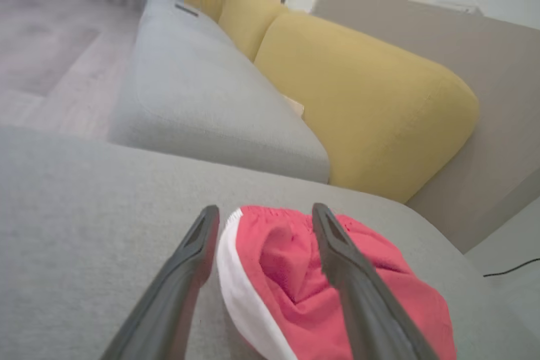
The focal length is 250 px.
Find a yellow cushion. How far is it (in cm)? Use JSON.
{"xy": [391, 106], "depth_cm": 63.8}
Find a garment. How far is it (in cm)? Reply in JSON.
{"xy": [258, 285], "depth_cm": 13.6}
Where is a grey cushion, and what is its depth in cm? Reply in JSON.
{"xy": [202, 110], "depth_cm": 53.1}
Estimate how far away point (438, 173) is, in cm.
78.8
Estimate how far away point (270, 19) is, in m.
1.39
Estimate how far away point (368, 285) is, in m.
0.07
